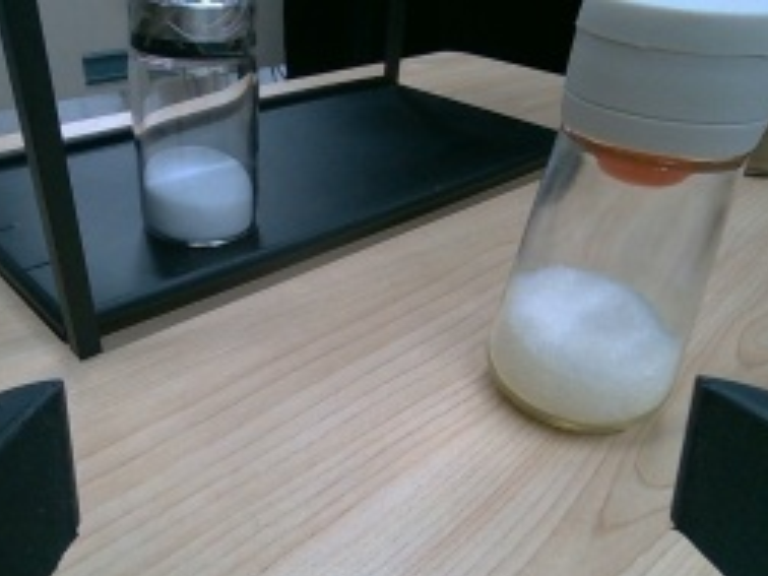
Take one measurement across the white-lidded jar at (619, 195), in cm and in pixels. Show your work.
Physical size: about 5.3 cm
Edges: (544, 174), (723, 224)
Size in pixels = sqrt((723 - 544)^2 + (224 - 174)^2) = 186 px
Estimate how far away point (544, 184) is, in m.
0.209
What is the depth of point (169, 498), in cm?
20.4
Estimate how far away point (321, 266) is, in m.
0.331
